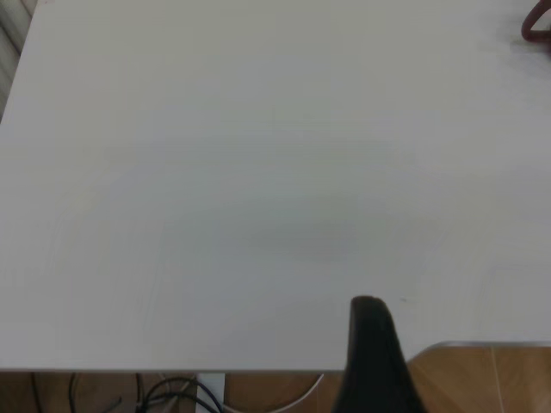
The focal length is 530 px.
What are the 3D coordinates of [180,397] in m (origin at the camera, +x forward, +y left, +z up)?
(1.355, 0.257, -0.474)

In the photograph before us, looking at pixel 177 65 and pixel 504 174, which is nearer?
pixel 504 174

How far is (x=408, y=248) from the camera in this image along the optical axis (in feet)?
1.602

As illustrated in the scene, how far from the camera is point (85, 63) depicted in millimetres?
609

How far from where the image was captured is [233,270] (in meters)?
0.487

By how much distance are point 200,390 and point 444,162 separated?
103.8cm

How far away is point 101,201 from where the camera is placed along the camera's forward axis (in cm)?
52.7

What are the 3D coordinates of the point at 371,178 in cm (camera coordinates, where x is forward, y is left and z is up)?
(52.3, -8.9, 3.4)

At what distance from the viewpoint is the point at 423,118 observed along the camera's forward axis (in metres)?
0.552

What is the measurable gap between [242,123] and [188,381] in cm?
98.5

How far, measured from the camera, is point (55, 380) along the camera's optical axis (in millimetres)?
1440

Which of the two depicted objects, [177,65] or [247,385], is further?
[247,385]

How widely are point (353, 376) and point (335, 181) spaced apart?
0.439 metres

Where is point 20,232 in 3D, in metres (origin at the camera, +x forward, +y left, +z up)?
(0.517, 0.253, -0.019)

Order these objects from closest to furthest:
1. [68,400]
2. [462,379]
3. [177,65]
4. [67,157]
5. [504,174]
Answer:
[504,174] → [67,157] → [177,65] → [462,379] → [68,400]

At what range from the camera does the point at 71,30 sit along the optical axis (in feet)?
2.080

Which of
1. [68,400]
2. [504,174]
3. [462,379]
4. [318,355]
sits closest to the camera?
[318,355]

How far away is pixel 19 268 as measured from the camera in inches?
19.67

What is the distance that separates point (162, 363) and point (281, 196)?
0.620 ft

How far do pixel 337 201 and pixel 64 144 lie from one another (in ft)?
0.961

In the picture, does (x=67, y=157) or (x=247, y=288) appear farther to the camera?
(x=67, y=157)

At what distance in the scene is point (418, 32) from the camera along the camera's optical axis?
604 mm

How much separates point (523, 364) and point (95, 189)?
3.807 ft
